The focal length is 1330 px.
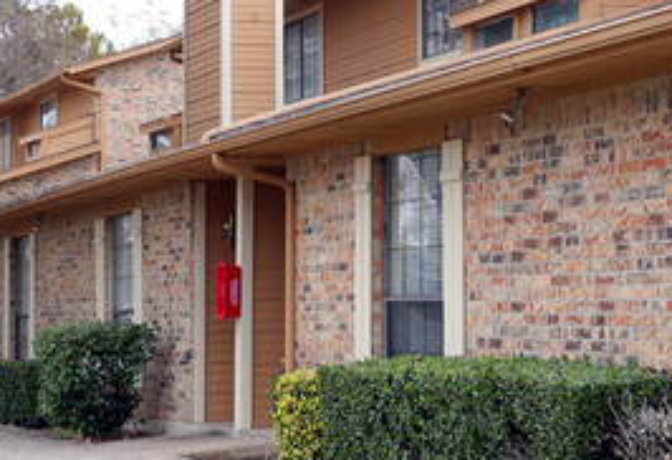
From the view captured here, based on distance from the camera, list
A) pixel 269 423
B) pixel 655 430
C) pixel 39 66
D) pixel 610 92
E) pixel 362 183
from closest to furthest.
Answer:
pixel 655 430 → pixel 610 92 → pixel 362 183 → pixel 269 423 → pixel 39 66

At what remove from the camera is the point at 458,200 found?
10.0 m

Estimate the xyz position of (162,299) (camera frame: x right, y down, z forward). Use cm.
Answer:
(-190, 76, 1447)

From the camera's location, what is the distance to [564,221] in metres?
9.09

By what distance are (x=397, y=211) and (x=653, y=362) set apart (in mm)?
3090

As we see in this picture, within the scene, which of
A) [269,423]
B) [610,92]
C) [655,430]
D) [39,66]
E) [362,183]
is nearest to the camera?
[655,430]

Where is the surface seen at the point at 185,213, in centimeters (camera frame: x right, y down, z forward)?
(-160, -17, 1402)

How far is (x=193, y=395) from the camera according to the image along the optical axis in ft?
45.4

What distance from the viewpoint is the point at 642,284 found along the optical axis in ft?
27.7

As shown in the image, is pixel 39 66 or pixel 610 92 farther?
pixel 39 66

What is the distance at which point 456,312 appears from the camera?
32.9 ft

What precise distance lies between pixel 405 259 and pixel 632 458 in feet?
12.2

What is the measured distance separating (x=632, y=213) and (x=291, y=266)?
4178mm

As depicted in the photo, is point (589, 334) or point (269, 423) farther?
point (269, 423)

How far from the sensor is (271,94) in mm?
14093

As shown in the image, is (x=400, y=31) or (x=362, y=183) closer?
(x=362, y=183)

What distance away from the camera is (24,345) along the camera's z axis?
18.7 metres

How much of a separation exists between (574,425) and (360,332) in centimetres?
388

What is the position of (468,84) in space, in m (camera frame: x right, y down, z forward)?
(0.86, -0.95, 8.85)

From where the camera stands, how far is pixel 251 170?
12.3m

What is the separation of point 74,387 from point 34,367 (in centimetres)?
188

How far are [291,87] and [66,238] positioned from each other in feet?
11.7

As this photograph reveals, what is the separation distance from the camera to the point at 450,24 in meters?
13.7
